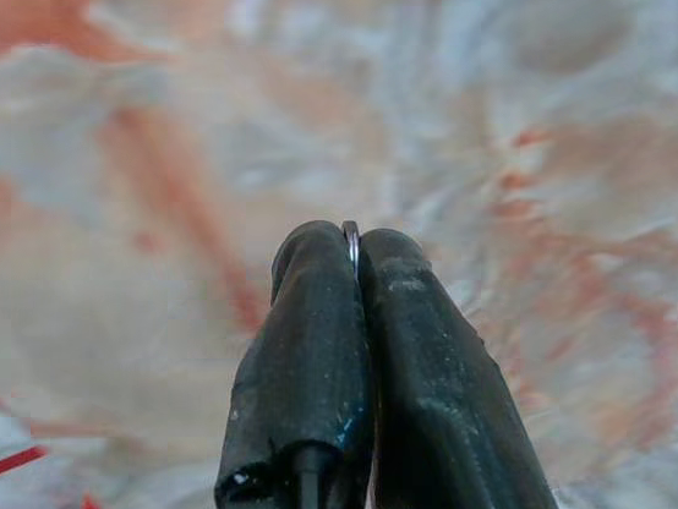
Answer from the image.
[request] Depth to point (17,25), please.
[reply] 15.7cm
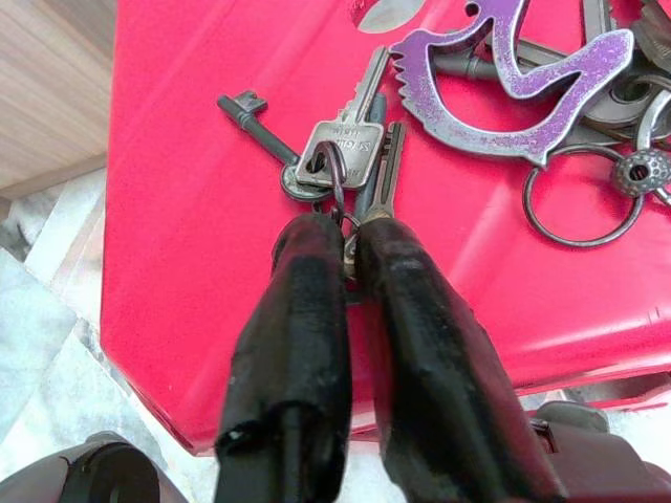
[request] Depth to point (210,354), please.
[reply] 13.0cm
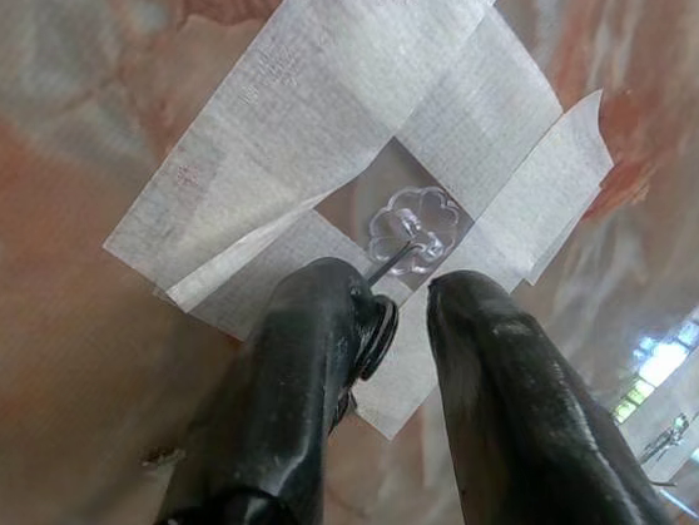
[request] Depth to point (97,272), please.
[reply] 9.1cm
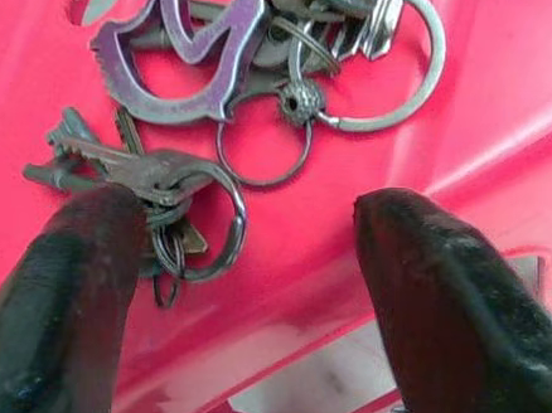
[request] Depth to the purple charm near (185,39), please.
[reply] 12.5cm
